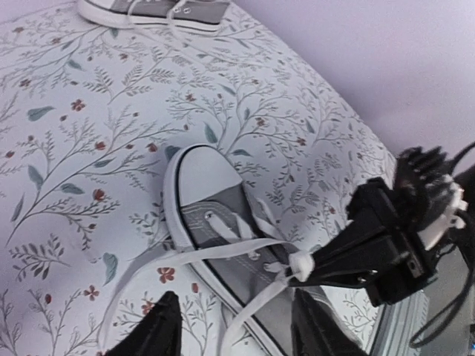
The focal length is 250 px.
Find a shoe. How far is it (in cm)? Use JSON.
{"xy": [200, 15], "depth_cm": 36.5}
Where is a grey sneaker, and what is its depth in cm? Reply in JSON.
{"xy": [211, 211], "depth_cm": 20.7}
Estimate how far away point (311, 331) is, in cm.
6.8
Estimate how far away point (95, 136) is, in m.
0.23
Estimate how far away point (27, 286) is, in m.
0.14
